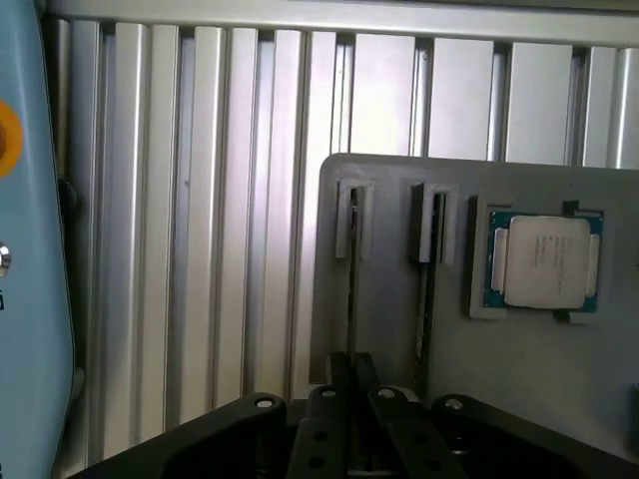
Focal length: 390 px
Question: Estimate the camera's range to the processor chip at x=543, y=261. In cm, please.
Answer: 17.6 cm

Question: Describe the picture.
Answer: A black gripper reaches over a grey fixture holding a processor chip, set on a ribbed silver surface with a light-blue object at the left edge.

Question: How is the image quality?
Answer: Slightly soft, with bright reflections

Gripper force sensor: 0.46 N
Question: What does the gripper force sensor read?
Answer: The gripper force sensor reads 0.46 N.

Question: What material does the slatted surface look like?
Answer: Metal

Question: How far is the point at x=398, y=201 to the point at x=351, y=290, in cm?
Answer: 4.9 cm

Question: Quick check: how far is the processor chip at x=543, y=261 from the light-blue housing at x=29, y=249, in cm?
Answer: 22.2 cm

